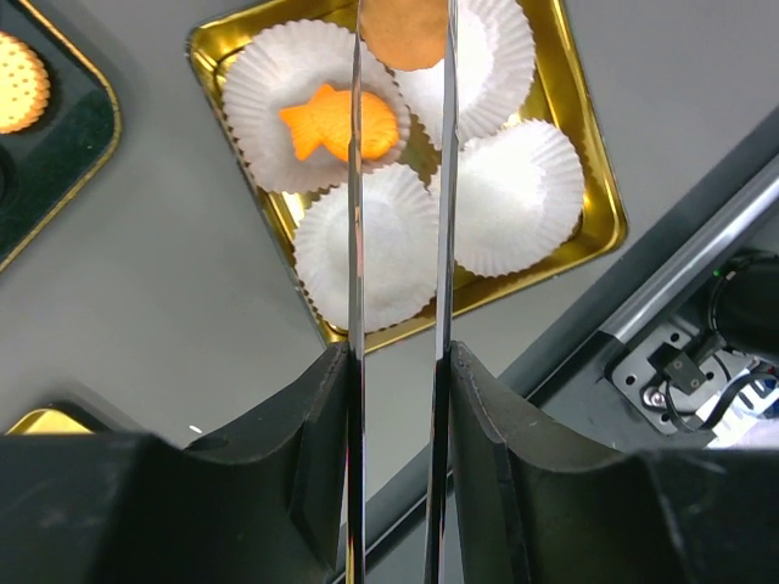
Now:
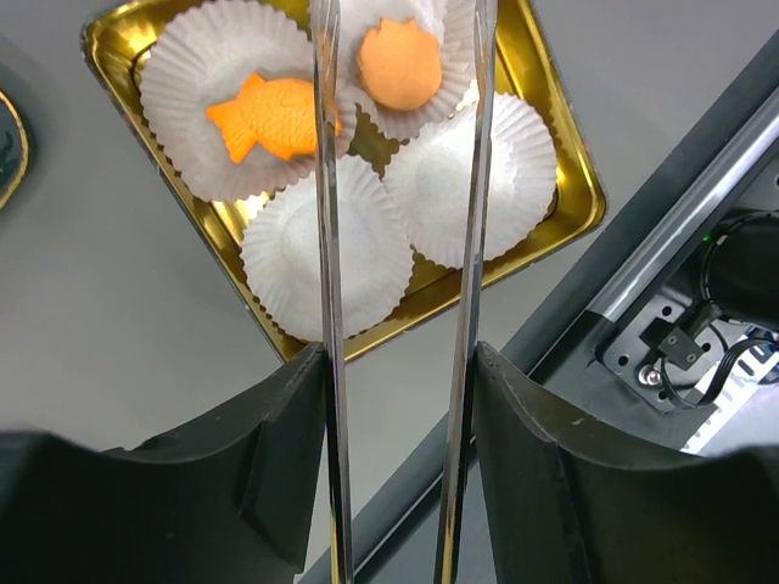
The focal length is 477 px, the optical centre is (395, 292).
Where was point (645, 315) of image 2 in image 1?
[654, 340]
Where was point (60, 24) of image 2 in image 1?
[159, 27]
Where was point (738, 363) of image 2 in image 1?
[739, 395]
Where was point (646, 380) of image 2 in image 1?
[651, 401]
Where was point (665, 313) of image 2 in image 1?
[673, 339]
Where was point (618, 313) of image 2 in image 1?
[629, 335]
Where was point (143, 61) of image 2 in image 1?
[228, 64]
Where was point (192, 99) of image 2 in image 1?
[266, 100]
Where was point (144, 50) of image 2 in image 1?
[229, 54]
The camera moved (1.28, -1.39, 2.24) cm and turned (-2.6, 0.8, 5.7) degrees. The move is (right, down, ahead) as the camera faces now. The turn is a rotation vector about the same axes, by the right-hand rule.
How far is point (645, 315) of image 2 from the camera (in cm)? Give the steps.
In image 1: (654, 340)
Lens distortion: small
Without the rotation = (654, 340) rotated by (2.6, -0.8, -5.7) degrees = (647, 293)
Parallax in y = 293 - 315 = -22 px
Pixels from centre = 293 - 292 = 1 px
Depth = (focal length × move down - pixels from centre × move ahead) / parallax = (477 × (-1.39) - 1 × 2.24) / (-22) = (-663.03 - 2.24) / (-22) = -665.27 / (-22) = 30.2 cm
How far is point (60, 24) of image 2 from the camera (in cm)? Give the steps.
In image 1: (159, 27)
Lens distortion: small
Without the rotation = (159, 27) rotated by (2.6, -0.8, -5.7) degrees = (117, 22)
Parallax in x = 117 - 60 = 57 px
Pixels from centre = 117 - 395 = -278 px
Depth = (focal length × move right - pixels from centre × move ahead) / parallax = (477 × 1.28 - (-278) × 2.24) / 57 = (610.56 - (-622.72)) / 57 = 1233.28 / 57 = 21.6 cm
